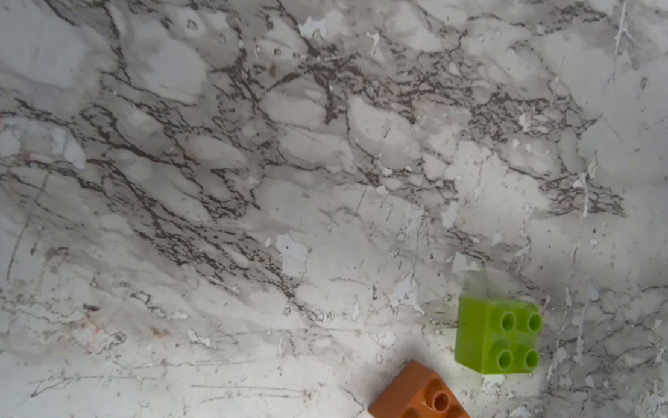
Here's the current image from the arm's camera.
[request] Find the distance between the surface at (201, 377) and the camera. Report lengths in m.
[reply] 0.155
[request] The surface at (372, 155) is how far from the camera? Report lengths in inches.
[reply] 7.4
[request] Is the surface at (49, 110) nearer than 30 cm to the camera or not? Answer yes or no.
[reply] Yes.
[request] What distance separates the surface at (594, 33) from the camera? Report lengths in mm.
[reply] 244
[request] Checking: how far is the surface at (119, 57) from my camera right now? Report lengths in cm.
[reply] 14.9
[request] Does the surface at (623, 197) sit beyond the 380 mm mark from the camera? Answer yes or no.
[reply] No.
